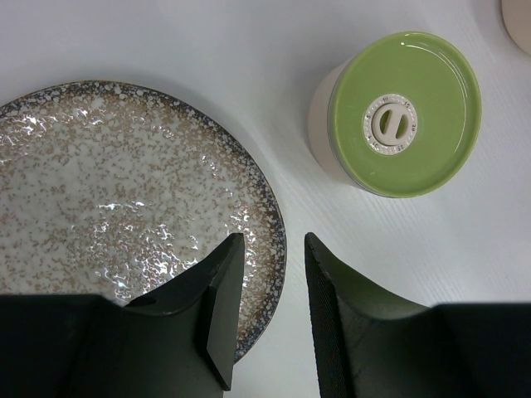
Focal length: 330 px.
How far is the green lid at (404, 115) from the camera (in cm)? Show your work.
True span ≈ 11.3 cm
Endpoints: (404, 32), (404, 196)
Span in the image = 196 - 32 = 164 px
Distance from the camera = focal length · true span / span in the image = 330 · 11.3 / 164 = 22.7 cm
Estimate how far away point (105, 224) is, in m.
0.26
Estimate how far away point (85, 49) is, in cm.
24.6
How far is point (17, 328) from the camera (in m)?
0.03
